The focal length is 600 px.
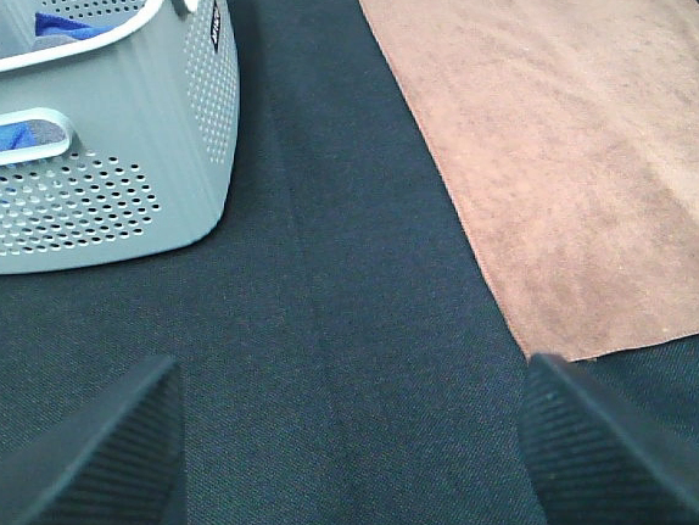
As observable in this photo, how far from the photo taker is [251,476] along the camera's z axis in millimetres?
356

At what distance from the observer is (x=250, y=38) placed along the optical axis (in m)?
0.644

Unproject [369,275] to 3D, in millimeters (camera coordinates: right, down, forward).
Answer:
(15, 10, 437)

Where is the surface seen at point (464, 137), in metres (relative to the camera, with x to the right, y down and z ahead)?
(0.100, -0.109, 0.519)

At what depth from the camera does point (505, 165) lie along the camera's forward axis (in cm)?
49.5

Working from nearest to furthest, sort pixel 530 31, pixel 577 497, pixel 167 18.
pixel 577 497 → pixel 167 18 → pixel 530 31

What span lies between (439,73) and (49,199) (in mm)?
364

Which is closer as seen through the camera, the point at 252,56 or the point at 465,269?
the point at 465,269

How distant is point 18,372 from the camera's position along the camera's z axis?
1.365 ft

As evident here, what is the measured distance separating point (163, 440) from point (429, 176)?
41.1cm

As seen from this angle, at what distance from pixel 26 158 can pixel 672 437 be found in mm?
376

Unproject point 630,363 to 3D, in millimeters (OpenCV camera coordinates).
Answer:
(175, 63, 379)

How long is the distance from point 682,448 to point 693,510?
0.058 ft

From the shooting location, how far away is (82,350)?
422mm

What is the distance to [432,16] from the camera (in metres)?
0.641

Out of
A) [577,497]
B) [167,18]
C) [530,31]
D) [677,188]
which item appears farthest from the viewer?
[530,31]

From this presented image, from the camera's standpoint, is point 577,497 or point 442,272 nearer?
point 577,497

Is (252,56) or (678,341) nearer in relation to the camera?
(678,341)

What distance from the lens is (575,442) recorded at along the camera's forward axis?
9.8 cm

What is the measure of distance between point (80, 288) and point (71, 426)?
40.0cm

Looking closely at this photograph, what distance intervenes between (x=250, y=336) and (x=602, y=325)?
9.24 inches

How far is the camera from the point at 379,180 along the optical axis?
495mm

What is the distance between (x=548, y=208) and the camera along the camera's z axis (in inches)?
18.21
